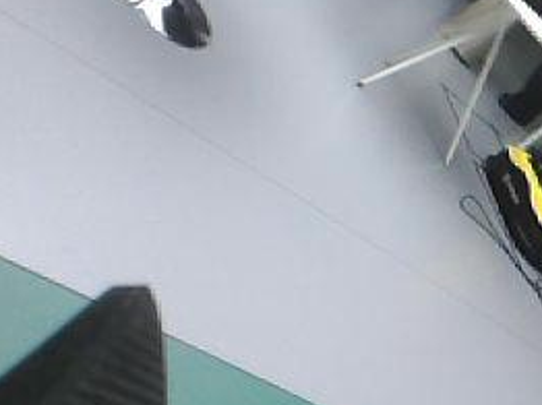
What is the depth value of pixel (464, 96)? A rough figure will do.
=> ~5.0 m
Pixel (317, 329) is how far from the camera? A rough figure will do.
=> ~2.6 m
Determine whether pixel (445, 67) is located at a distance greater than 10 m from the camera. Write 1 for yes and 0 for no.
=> 0
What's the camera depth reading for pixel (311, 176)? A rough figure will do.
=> ~3.1 m
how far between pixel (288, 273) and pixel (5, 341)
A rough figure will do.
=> ~2.1 m
